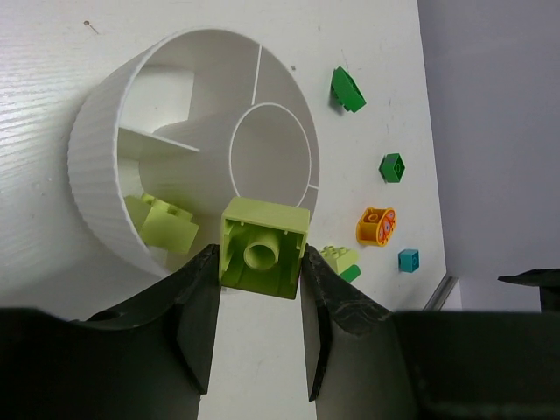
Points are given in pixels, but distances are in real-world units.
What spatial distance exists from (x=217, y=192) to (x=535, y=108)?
0.679 meters

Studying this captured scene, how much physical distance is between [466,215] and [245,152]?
2.260ft

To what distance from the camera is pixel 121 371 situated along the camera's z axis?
2.15 inches

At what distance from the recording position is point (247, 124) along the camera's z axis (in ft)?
0.682

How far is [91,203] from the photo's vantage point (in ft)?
0.576

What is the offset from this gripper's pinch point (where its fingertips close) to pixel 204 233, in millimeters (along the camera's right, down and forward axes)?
(-35, -5, 50)

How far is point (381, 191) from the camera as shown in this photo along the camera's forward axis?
526 millimetres

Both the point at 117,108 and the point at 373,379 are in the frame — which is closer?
the point at 373,379

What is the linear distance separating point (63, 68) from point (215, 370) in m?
0.264

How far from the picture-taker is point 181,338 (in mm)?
81

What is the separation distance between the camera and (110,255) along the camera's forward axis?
238mm

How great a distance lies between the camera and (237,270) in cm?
14.3

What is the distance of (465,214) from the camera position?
754 mm

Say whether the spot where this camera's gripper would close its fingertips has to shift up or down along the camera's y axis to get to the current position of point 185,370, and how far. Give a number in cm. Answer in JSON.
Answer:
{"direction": "down", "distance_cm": 2.3}

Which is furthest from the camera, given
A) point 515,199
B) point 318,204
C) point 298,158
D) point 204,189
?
point 515,199

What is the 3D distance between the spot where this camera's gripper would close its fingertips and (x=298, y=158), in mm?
77

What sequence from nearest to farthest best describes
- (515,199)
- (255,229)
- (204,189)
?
(255,229) < (204,189) < (515,199)

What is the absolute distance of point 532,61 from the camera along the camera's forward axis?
22.90 inches

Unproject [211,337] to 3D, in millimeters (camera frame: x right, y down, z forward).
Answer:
(-22, 44, 120)

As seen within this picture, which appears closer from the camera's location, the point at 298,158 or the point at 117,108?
the point at 117,108

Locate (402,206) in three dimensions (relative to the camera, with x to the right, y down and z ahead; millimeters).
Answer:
(219, -12, 583)

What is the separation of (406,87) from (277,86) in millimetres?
428

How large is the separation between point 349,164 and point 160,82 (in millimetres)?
285

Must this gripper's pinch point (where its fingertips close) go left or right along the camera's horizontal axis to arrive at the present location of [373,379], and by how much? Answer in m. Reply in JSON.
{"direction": "right", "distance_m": 0.019}

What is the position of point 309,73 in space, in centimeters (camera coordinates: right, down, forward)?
(4.1, -15.9, 38.7)

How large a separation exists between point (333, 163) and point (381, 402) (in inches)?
15.75

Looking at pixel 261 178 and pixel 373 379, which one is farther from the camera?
pixel 261 178
